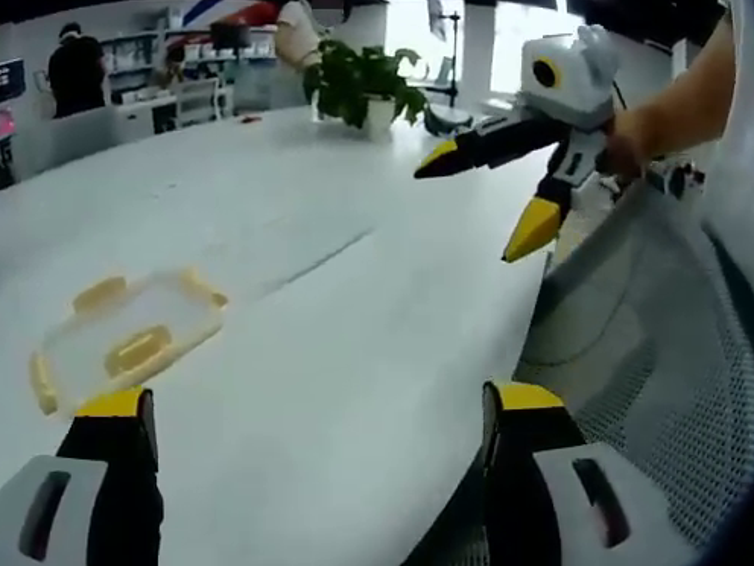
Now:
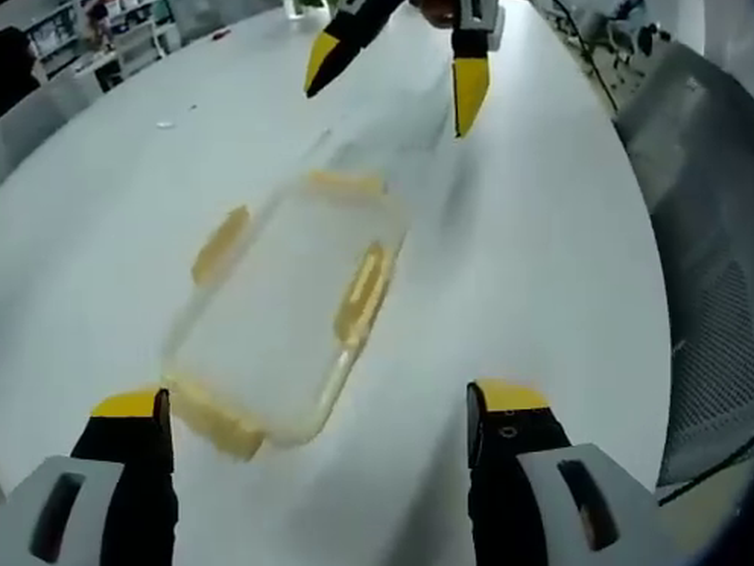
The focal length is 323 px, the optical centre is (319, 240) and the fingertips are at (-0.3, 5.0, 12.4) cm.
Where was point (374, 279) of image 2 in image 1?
[152, 349]
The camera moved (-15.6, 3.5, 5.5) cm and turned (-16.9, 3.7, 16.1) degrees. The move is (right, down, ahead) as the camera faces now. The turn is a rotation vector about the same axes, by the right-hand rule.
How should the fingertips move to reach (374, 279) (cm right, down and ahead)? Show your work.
Same point in image 1: (152, 349)
Lens distortion: too large to triangulate
Depth ≈ 16.9 cm
Right of the camera = (x - centre x) × depth / focal length = (374 - 319) × 16.9 / 323 = 2.9 cm
Down from the camera = (y - centre y) × depth / focal length = (279 - 240) × 16.9 / 323 = 2.0 cm
Offset = (right, down, depth) - fingertips = (2.9, 2.0, 16.9) - (-0.3, 5.0, 12.4) = (3.2, -3.0, 4.5) cm
Between the fingers? no
